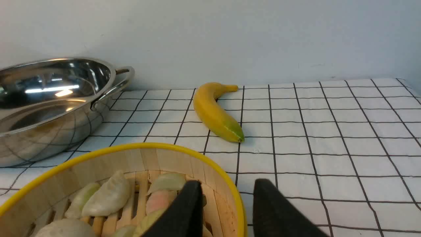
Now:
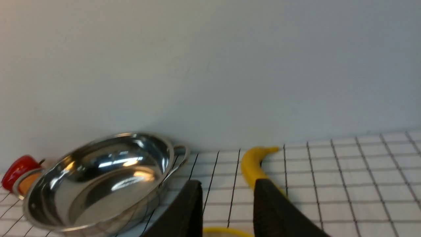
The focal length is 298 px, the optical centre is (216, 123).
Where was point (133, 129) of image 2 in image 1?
[70, 52]
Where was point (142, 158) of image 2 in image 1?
[78, 86]
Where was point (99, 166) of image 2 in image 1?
[26, 91]
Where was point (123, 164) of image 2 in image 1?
[55, 93]
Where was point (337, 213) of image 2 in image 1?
[292, 146]
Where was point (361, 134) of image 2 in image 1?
[325, 79]
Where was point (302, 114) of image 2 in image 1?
[265, 49]
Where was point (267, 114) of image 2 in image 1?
[228, 45]
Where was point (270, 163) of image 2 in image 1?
[226, 100]
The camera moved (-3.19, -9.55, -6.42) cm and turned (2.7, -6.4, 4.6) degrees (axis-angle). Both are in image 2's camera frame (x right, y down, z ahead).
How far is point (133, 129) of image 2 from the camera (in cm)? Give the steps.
Same point in image 1: (70, 52)
Lens distortion: small
Without the rotation = (70, 52) rotated by (-2.7, 6.4, -4.6) degrees = (106, 80)
Disparity in y = 80 - 129 = -49 px
Pixels from centre = 80 - 123 = -43 px
Depth = (focal length * move down - pixels from centre * move ahead) / disparity = (298 * (-9.55) - (-43) * (-6.42)) / (-49) = (-2845.9 - 276.06) / (-49) = -3121.96 / (-49) = 63.7 cm
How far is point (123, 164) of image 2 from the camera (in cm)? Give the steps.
Same point in image 1: (55, 93)
Lens distortion: small
Without the rotation = (55, 93) rotated by (-2.7, 6.4, -4.6) degrees = (95, 119)
Disparity in y = 119 - 164 = -45 px
Pixels from centre = 119 - 123 = -4 px
Depth = (focal length * move down - pixels from centre * move ahead) / disparity = (298 * (-9.55) - (-4) * (-6.42)) / (-45) = (-2845.9 - 25.68) / (-45) = -2871.58 / (-45) = 63.8 cm
